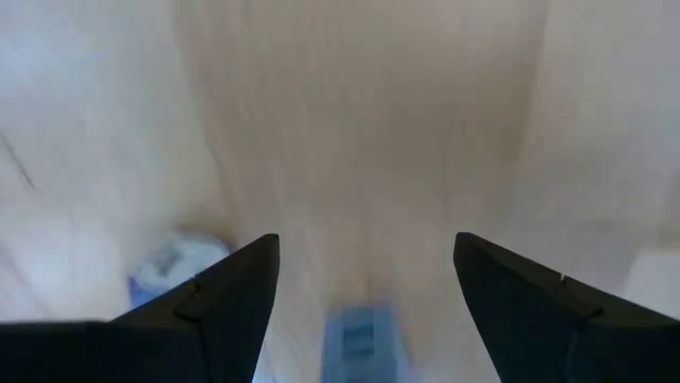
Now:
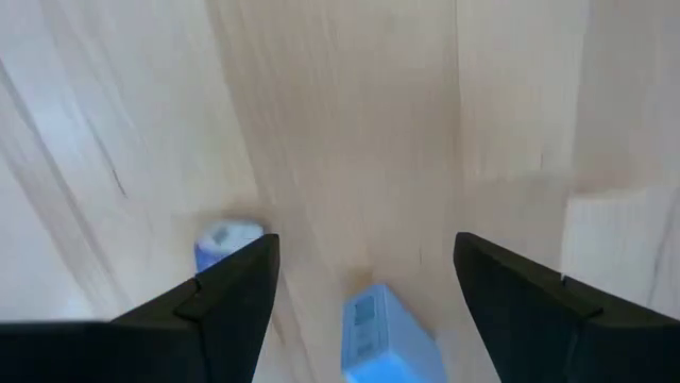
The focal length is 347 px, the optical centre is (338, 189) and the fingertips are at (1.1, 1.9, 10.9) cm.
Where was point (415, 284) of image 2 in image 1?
[419, 307]
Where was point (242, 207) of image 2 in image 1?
[200, 220]
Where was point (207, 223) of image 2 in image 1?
[151, 240]
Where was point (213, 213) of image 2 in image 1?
[158, 226]
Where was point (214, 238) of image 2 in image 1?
[157, 267]
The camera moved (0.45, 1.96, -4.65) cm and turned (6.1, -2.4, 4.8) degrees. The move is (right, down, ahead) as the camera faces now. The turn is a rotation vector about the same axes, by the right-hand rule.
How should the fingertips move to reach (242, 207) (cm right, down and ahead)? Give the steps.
Same point in image 1: (200, 220)
Lens distortion: small
With the camera's turn undone = (200, 220) rotated by (-6.1, 2.4, -4.8) degrees = (219, 268)
Parallax in y = 268 - 207 = 61 px
Pixels from centre = 268 - 189 = 79 px
Depth = (focal length · move down - pixels from centre · move ahead) / parallax = (347 · 1.96 - 79 · (-4.65)) / 61 = (680.12 - (-367.35)) / 61 = 1047.47 / 61 = 17.2 cm
Right of the camera = (x - centre x) · depth / focal length = (242 - 338) · 17.2 / 347 = -4.8 cm
Down from the camera = (y - centre y) · depth / focal length = (207 - 189) · 17.2 / 347 = 0.9 cm
Offset = (right, down, depth) - fingertips = (-4.8, 0.9, 17.2) - (1.1, 1.9, 10.9) = (-5.9, -1.0, 6.3) cm
Between the fingers? no
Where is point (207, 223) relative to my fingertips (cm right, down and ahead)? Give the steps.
Same point in image 1: (151, 240)
Lens distortion: small
With the camera's turn undone = (151, 240) rotated by (-6.1, 2.4, -4.8) degrees = (172, 292)
Parallax in y = 292 - 223 = 69 px
Pixels from centre = 292 - 189 = 103 px
Depth = (focal length · move down - pixels from centre · move ahead) / parallax = (347 · 1.96 - 103 · (-4.65)) / 69 = (680.12 - (-478.95)) / 69 = 1159.07 / 69 = 16.8 cm
Right of the camera = (x - centre x) · depth / focal length = (207 - 338) · 16.8 / 347 = -6.3 cm
Down from the camera = (y - centre y) · depth / focal length = (223 - 189) · 16.8 / 347 = 1.6 cm
Offset = (right, down, depth) - fingertips = (-6.3, 1.6, 16.8) - (1.1, 1.9, 10.9) = (-7.4, -0.3, 5.9) cm
Between the fingers? no
